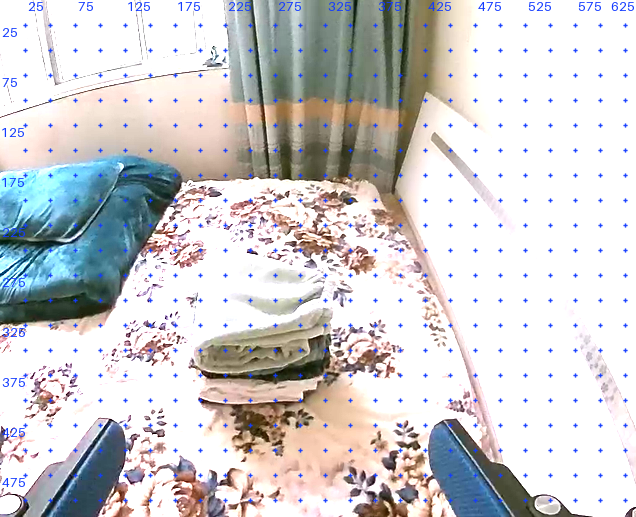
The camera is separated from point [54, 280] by 0.952 m.
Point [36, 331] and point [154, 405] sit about 0.509 m from each other.
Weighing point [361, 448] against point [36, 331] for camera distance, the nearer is point [361, 448].
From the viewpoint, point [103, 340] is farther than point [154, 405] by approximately 0.147 m.
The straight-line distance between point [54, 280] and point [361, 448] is 0.958 m.
